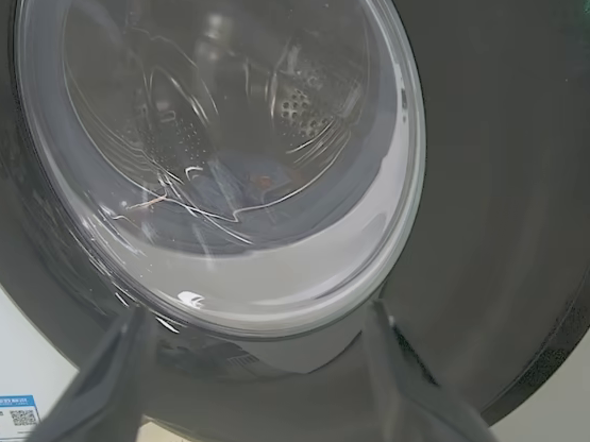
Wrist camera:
| depth at the surface at (534, 20) (metres) | 0.20 |
| nearer of the surface at (544, 421) and the surface at (558, 152) | surface at (558, 152) |
| the surface at (521, 224) camera depth (metres) | 0.23 |
| the surface at (534, 20) / the surface at (521, 224) distance (metres) | 0.09 |
| camera depth of the surface at (575, 252) (metres) | 0.22 |
